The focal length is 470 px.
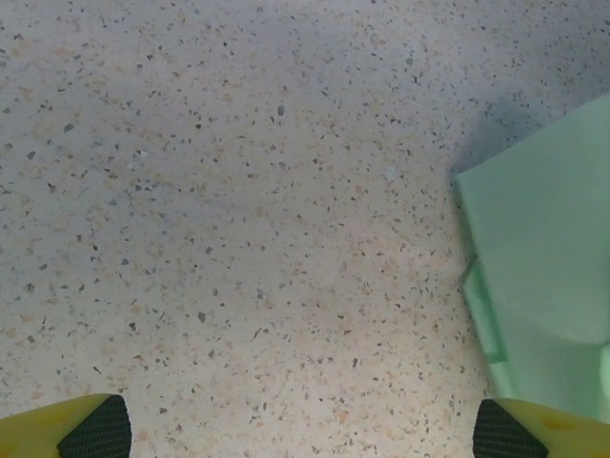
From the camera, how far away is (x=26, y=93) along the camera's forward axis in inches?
7.52

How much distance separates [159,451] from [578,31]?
13.95 inches

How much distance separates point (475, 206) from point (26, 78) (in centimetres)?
21.6

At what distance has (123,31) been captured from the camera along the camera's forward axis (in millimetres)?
211

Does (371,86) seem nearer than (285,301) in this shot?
No

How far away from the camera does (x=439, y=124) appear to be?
260mm

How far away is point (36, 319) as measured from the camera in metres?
0.17

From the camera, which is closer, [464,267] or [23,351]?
[23,351]

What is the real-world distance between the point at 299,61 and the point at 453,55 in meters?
0.10

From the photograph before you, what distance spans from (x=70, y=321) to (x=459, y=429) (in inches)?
7.23

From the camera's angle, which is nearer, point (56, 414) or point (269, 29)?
point (56, 414)

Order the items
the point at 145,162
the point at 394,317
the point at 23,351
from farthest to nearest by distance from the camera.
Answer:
the point at 394,317, the point at 145,162, the point at 23,351

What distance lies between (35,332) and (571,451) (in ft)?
0.58

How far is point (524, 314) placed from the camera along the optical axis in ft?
0.72

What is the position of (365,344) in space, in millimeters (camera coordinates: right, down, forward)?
(28, 54, 216)

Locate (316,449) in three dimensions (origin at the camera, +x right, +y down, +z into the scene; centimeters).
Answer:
(0.5, 9.6, 19.8)

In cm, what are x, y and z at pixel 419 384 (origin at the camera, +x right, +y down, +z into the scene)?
(5.5, 7.5, 22.1)

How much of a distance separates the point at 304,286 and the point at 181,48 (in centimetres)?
12.5

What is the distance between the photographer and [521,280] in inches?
8.68

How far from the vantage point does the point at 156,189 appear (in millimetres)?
200

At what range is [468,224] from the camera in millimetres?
248

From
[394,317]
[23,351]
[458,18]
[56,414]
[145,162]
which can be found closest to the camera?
[56,414]

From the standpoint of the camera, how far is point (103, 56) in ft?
0.67
